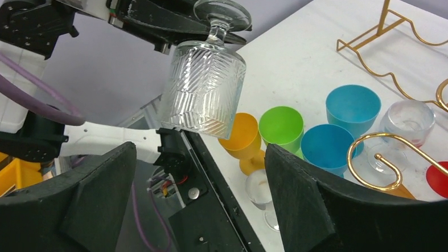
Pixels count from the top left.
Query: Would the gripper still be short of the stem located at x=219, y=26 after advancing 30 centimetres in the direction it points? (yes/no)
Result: no
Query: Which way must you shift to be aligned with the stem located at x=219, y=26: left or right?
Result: right
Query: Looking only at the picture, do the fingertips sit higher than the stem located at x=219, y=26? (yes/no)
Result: no
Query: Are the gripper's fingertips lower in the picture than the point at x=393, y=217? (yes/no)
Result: no
